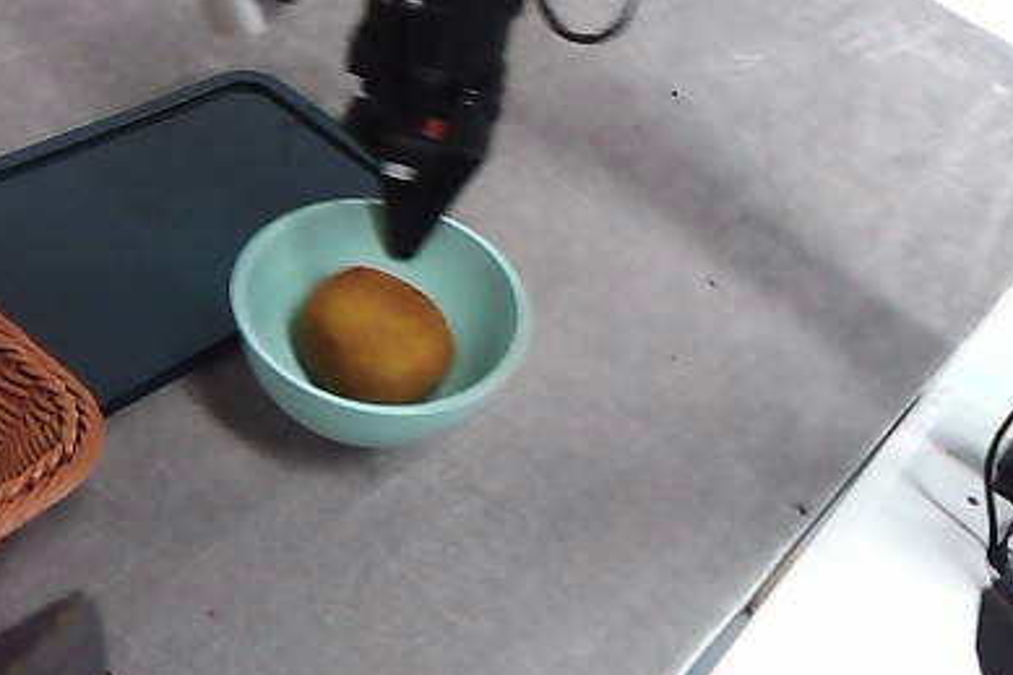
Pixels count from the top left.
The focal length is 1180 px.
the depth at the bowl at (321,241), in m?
About 0.549 m from the camera.

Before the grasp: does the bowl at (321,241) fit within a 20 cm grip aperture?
yes

